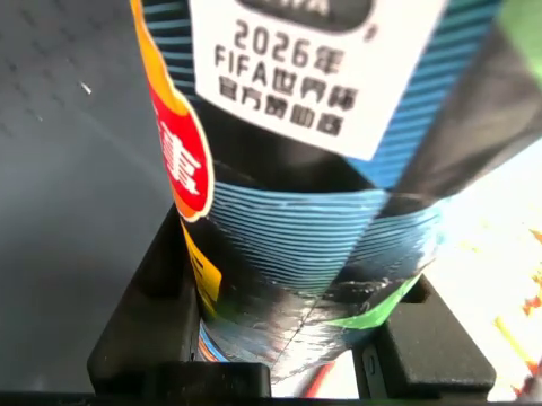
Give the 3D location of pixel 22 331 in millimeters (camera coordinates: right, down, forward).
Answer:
(-153, 79, 212)

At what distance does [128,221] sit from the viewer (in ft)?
0.883

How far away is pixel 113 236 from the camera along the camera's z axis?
26.0 centimetres

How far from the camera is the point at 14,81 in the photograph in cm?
25.4

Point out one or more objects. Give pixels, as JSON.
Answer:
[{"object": "can", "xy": [307, 226]}]

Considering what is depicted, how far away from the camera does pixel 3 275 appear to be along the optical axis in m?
0.226

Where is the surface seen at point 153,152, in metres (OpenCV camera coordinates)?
(-0.101, -0.043, 0.308)

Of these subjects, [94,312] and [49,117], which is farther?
[49,117]

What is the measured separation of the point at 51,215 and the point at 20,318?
2.96 inches

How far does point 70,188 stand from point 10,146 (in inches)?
2.53

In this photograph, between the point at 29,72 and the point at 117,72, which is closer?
the point at 29,72

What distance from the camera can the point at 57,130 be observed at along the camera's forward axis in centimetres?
29.6

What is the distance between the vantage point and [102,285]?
0.784 ft

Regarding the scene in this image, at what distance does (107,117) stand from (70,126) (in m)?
0.032

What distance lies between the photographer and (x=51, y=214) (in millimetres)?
257

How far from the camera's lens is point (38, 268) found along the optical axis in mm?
234

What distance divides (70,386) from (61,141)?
0.622 feet
